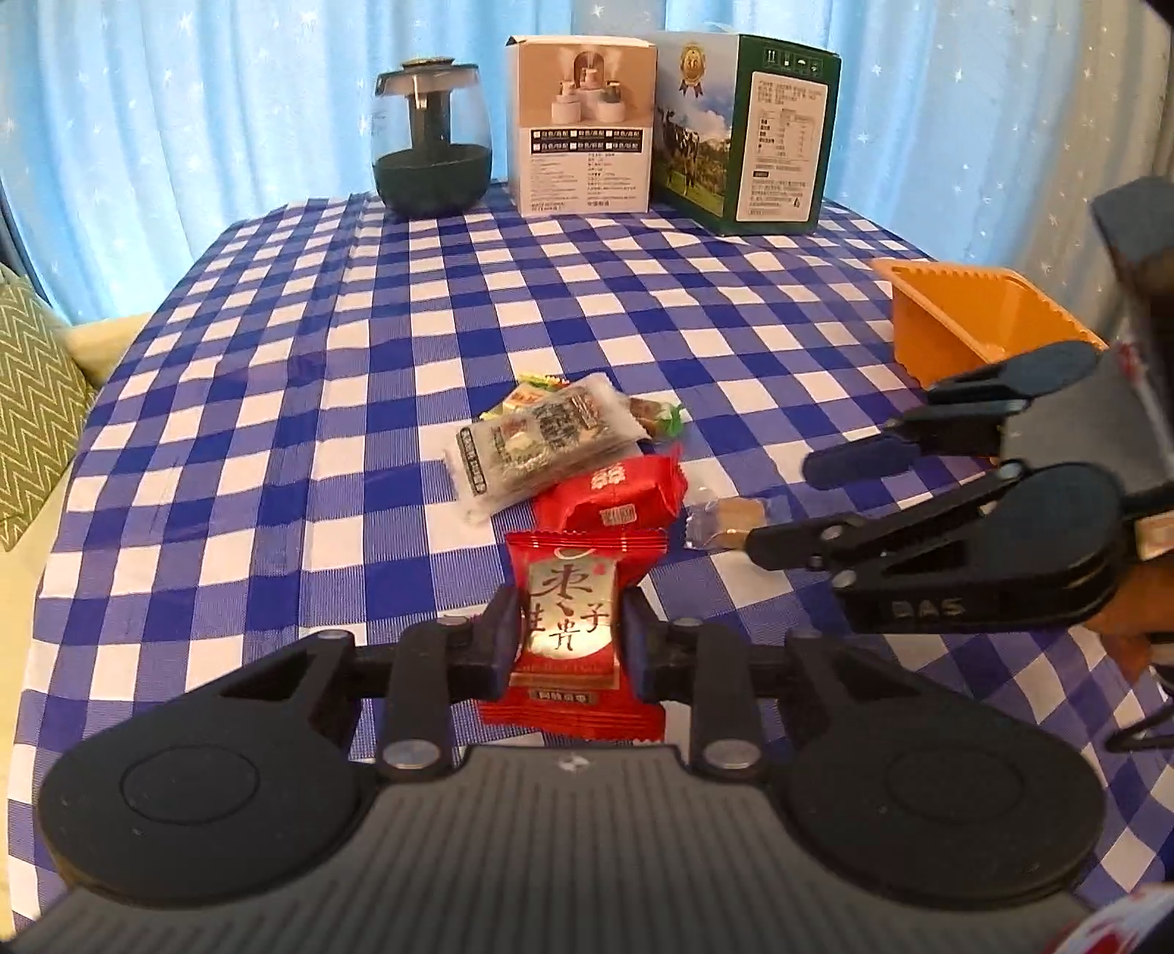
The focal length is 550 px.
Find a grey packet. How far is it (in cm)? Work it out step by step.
Position in the image: (544, 441)
Edge pixels: (451, 484), (631, 401)
Size in pixels = √((631 - 451)² + (484 - 401)²) = 198 px
Real size ≈ 9.0 cm
Depth = focal length · real size / size in pixels = 550 · 9.0 / 198 = 25.0 cm
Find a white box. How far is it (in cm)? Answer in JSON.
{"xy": [580, 125], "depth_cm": 45.8}
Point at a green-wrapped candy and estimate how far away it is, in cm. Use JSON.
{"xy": [657, 419], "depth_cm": 26.8}
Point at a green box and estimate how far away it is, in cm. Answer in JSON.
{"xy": [749, 133], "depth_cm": 41.7}
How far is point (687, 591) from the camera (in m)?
0.214
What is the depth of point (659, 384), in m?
0.311
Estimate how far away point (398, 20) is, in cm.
56.4
